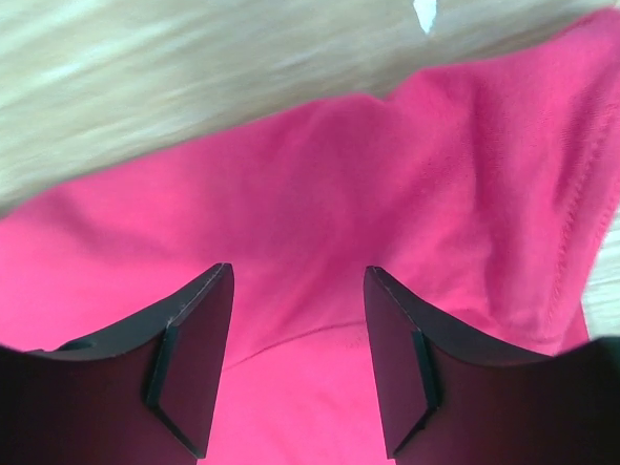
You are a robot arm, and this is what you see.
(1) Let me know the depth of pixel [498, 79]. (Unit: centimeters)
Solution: 12.7 cm
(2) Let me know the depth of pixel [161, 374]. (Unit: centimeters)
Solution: 7.7 cm
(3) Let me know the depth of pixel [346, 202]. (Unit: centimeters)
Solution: 15.6 cm
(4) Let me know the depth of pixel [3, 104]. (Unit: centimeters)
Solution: 16.5 cm
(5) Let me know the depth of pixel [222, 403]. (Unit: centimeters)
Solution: 20.2 cm
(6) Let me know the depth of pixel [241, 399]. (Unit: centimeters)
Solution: 20.1 cm
